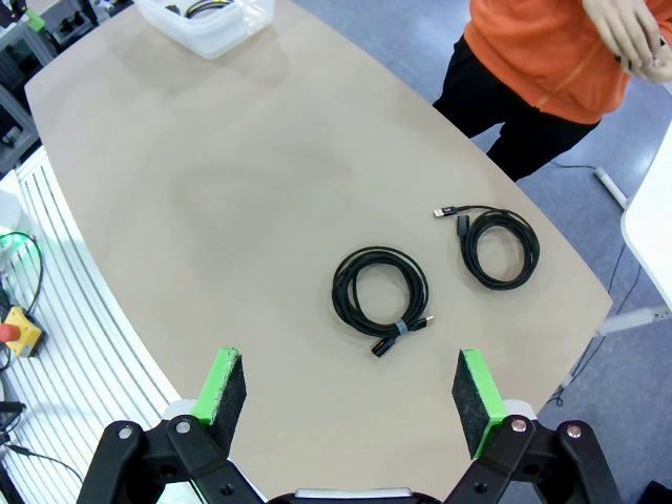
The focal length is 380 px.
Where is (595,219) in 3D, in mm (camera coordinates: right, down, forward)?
(1285, -205, 1562)

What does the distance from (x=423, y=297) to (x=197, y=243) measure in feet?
1.082

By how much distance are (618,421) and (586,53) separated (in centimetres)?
163.8

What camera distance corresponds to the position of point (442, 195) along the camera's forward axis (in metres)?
0.563

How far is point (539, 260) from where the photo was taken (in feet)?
1.771

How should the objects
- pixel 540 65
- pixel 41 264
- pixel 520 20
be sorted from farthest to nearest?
pixel 41 264
pixel 540 65
pixel 520 20

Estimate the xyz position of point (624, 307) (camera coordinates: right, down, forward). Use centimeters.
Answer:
(138.9, 22.1, 144.5)

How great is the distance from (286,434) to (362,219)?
1.041 ft

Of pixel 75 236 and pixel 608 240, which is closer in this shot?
pixel 75 236

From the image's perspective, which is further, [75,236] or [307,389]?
[75,236]

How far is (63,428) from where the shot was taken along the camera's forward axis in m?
0.564

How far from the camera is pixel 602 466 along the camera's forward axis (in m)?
0.070

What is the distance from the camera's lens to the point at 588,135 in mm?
1696

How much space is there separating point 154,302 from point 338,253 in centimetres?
27.5

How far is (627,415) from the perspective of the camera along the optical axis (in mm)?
1303

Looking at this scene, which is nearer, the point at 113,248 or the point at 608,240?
the point at 113,248

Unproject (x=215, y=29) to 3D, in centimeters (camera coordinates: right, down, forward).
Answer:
(-21.1, -40.6, 55.5)

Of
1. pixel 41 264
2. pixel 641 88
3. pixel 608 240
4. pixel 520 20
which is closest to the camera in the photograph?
pixel 520 20

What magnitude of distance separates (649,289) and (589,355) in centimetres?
55.8

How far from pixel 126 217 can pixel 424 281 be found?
0.464 metres

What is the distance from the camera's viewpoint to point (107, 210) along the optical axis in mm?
537

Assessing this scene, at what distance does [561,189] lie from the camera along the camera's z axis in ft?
5.243

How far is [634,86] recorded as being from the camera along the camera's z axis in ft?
6.136
